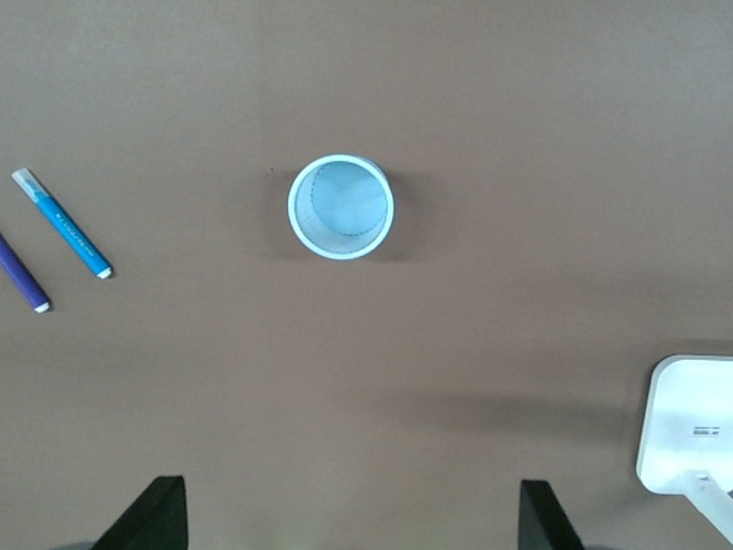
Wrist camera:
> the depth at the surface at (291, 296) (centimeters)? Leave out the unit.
61.0
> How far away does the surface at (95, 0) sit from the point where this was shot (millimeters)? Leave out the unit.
549
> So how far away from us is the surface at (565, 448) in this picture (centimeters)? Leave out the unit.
63.5
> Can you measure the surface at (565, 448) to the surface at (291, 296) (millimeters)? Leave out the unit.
356
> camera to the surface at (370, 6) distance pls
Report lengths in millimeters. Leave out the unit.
534
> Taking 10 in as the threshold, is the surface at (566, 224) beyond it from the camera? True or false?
True.
